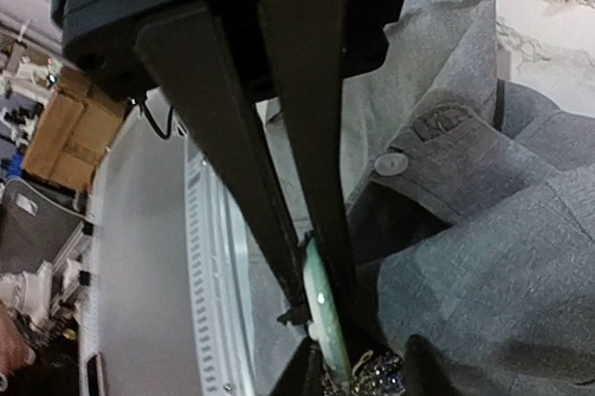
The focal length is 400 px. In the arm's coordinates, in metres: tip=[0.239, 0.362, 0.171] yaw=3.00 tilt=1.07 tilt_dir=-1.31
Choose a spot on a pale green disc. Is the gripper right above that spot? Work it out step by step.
Pale green disc: pixel (322, 306)
Going straight down, the gripper lands at: (361, 352)
Gap right in the picture ≈ 0.003 m
Gap up in the picture ≈ 0.010 m
Picture right, in the arm's axes = (cos(yaw), sin(yaw)) = (cos(3.00), sin(3.00)) = (-0.990, 0.141)
Picture up, in the arm's axes = (-sin(yaw), cos(yaw)) = (-0.141, -0.990)
Move = gap right × picture right + gap up × picture up = 0.003 × (-0.990, 0.141) + 0.010 × (-0.141, -0.990) = (-0.004, -0.009) m
Target = tip + move = (0.239, 0.362) + (-0.004, -0.009) = (0.235, 0.353) m
Distance to move = √((-0.004)² + (-0.009)²) = 0.010 m
Lined up (within 0.02 m)? 0.010 < 0.02, so yes
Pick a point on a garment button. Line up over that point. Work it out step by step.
Garment button: pixel (390, 164)
Going straight down, the gripper lands at: (361, 352)
Gap right in the picture ≈ 0.001 m
Gap up in the picture ≈ 0.061 m
Picture right, in the arm's axes = (cos(yaw), sin(yaw)) = (cos(3.00), sin(3.00)) = (-0.990, 0.141)
Picture up, in the arm's axes = (-sin(yaw), cos(yaw)) = (-0.141, -0.990)
Move = gap right × picture right + gap up × picture up = 0.001 × (-0.990, 0.141) + 0.061 × (-0.141, -0.990) = (-0.010, -0.060) m
Target = tip + move = (0.239, 0.362) + (-0.010, -0.060) = (0.229, 0.302) m
Distance to move = √((-0.010)² + (-0.060)²) = 0.061 m
Lined up to begin with (within 0.02 m)? 0.061 ≥ 0.02, so no
